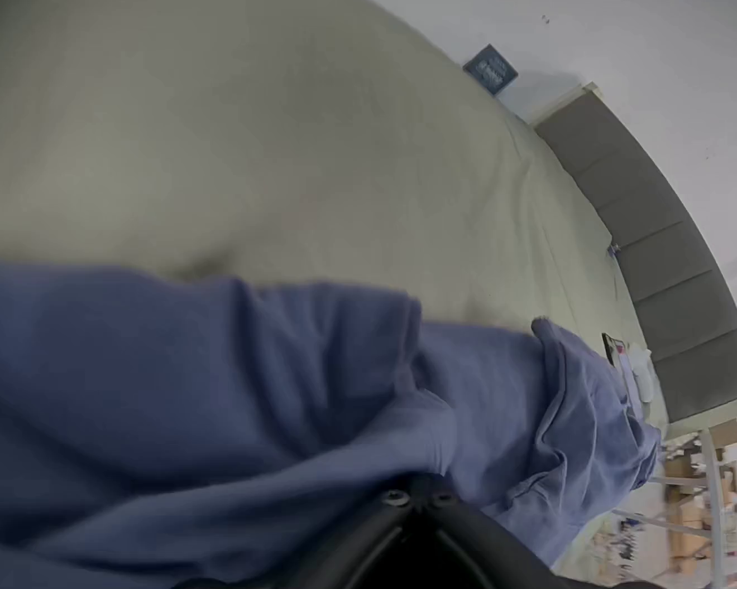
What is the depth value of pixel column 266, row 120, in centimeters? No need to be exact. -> Approximately 16 cm
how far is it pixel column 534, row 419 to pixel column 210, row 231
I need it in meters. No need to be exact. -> Approximately 0.18 m
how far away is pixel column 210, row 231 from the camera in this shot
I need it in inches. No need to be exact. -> Approximately 5 in
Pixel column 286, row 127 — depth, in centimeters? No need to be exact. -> Approximately 17 cm
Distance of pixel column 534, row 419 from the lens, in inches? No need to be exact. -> Approximately 6 in
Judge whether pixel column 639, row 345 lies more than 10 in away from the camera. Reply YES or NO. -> YES
